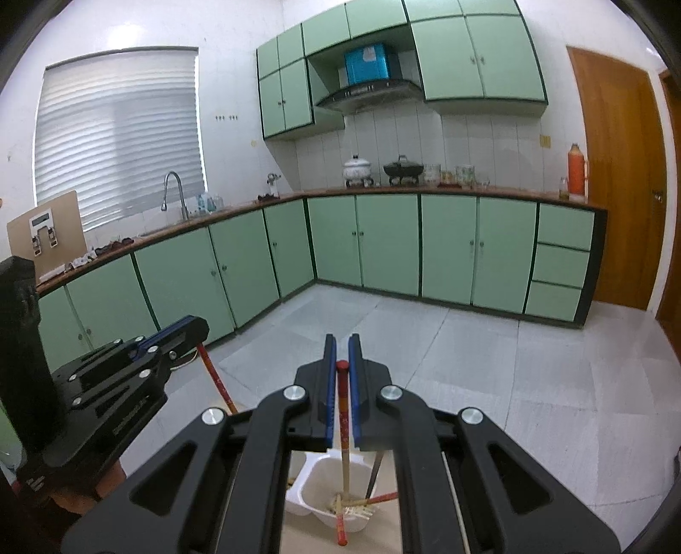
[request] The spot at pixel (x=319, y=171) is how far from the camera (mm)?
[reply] About 2421 mm.
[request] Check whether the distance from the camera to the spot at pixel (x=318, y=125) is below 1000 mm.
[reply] Nope.
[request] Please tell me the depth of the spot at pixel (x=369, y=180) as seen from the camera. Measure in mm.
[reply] The depth is 1901 mm.
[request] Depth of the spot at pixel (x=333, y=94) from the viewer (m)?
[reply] The depth is 1.562 m.
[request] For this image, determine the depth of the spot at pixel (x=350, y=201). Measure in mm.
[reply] Around 1767 mm.
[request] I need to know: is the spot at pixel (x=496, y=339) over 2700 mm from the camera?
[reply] Nope.
